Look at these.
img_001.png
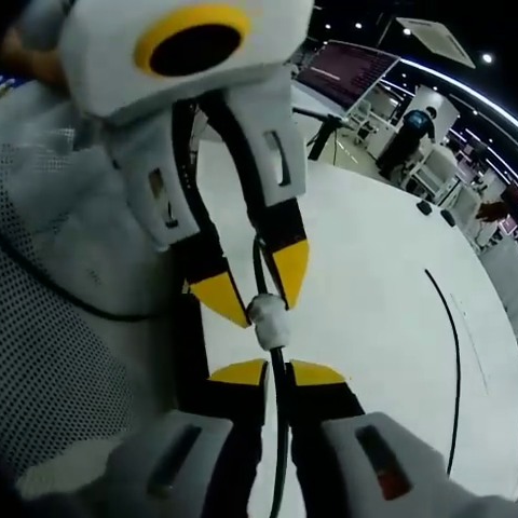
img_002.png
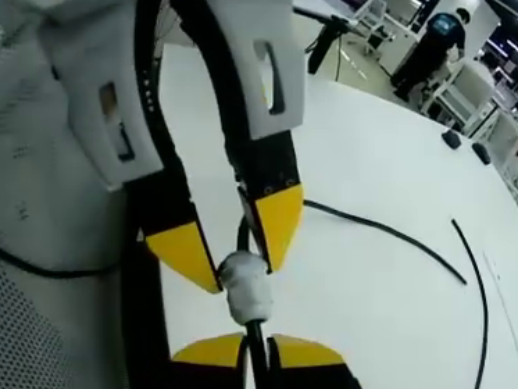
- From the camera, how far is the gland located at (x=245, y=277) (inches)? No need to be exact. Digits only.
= 5
